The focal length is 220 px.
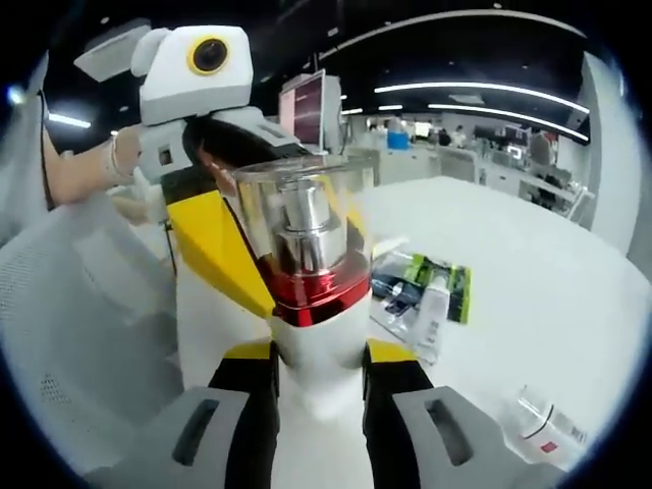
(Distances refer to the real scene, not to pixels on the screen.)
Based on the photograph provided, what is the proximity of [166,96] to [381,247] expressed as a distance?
303mm

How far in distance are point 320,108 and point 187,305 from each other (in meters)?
0.54

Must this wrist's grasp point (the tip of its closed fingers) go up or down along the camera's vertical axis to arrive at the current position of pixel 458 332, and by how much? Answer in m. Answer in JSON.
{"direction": "down", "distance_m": 0.035}

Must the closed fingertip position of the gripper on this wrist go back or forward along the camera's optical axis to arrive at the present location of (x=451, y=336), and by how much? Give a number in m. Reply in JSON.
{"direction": "forward", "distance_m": 0.047}

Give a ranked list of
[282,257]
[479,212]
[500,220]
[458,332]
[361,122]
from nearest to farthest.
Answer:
1. [282,257]
2. [458,332]
3. [500,220]
4. [479,212]
5. [361,122]

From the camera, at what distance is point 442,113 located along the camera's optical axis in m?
3.91

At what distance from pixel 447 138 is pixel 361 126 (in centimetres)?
208.2

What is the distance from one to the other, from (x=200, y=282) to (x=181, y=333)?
0.10 meters

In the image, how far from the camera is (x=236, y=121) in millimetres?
113

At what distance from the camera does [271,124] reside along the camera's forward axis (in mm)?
121

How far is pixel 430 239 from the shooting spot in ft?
1.18

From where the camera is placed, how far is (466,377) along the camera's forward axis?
0.432ft

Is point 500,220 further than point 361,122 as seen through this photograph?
No

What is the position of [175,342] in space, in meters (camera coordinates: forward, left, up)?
(0.189, 0.170, -0.113)

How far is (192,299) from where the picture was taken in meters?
0.25

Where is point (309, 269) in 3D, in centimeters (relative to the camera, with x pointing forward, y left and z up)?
(6.4, 0.4, -0.7)

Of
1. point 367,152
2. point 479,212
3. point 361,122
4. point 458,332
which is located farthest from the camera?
point 361,122

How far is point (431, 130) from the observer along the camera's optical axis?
13.271 ft

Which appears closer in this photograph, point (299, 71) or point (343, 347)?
point (343, 347)

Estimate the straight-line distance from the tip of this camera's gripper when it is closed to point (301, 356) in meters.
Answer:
0.06

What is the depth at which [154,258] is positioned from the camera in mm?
284

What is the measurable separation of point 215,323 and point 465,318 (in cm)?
28.0

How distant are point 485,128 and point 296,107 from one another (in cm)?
501.1

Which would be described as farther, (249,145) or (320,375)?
(249,145)

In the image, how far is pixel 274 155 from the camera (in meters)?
0.10

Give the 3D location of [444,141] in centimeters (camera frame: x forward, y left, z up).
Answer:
(401.9, -284.4, 243.6)

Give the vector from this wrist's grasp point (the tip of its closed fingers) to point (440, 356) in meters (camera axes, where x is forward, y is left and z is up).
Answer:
(0.031, -0.098, -0.047)
